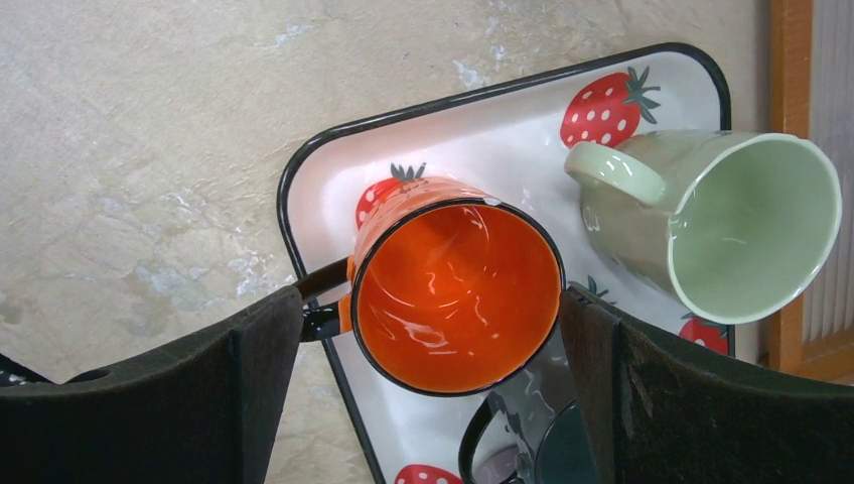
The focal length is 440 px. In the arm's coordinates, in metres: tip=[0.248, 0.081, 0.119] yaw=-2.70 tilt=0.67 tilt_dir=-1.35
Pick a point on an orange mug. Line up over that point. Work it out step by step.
Orange mug: pixel (452, 269)
Going straight down, the gripper lands at: (404, 238)
Gap right in the image ≈ 0.025 m
Gap up in the image ≈ -0.016 m
Image right, in the arm's axes = (cos(yaw), sin(yaw)) = (cos(-2.70), sin(-2.70)) = (-0.904, -0.427)
Image up, in the arm's axes = (-sin(yaw), cos(yaw)) = (0.427, -0.904)
Move = gap right × image right + gap up × image up = 0.025 × (-0.904, -0.427) + (-0.016) × (0.427, -0.904) = (-0.029, 0.004) m
New position = tip + move = (0.248, 0.081) + (-0.029, 0.004) = (0.219, 0.085) m
Distance to move = √((-0.029)² + 0.004²) = 0.029 m
Lined up already (within 0.02 m)? 0.029 ≥ 0.02, so no
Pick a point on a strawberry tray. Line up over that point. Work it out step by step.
Strawberry tray: pixel (490, 136)
Going straight down, the gripper lands at: (404, 238)
Gap right in the image ≈ 0.053 m
Gap up in the image ≈ 0.053 m
Image right, in the arm's axes = (cos(yaw), sin(yaw)) = (cos(-2.70), sin(-2.70)) = (-0.904, -0.427)
Image up, in the arm's axes = (-sin(yaw), cos(yaw)) = (0.427, -0.904)
Move = gap right × image right + gap up × image up = 0.053 × (-0.904, -0.427) + 0.053 × (0.427, -0.904) = (-0.025, -0.071) m
New position = tip + move = (0.248, 0.081) + (-0.025, -0.071) = (0.223, 0.010) m
Distance to move = √((-0.025)² + (-0.071)²) = 0.075 m
Lined up already (within 0.02 m)? 0.075 ≥ 0.02, so no
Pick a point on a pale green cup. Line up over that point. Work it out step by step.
Pale green cup: pixel (713, 204)
Going straight down, the gripper lands at: (404, 238)
Gap right in the image ≈ 0.181 m
Gap up in the image ≈ 0.015 m
Image right, in the arm's axes = (cos(yaw), sin(yaw)) = (cos(-2.70), sin(-2.70)) = (-0.904, -0.427)
Image up, in the arm's axes = (-sin(yaw), cos(yaw)) = (0.427, -0.904)
Move = gap right × image right + gap up × image up = 0.181 × (-0.904, -0.427) + 0.015 × (0.427, -0.904) = (-0.157, -0.091) m
New position = tip + move = (0.248, 0.081) + (-0.157, -0.091) = (0.091, -0.010) m
Distance to move = √((-0.157)² + (-0.091)²) = 0.181 m
Lined up already (within 0.02 m)? 0.181 ≥ 0.02, so no
